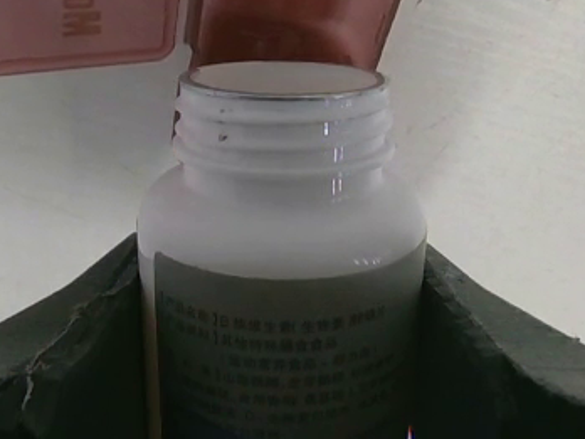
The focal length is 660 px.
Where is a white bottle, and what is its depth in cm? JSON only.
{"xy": [283, 239], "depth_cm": 9.6}
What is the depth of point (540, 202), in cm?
19.3
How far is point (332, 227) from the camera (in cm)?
9.8
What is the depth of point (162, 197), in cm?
10.8
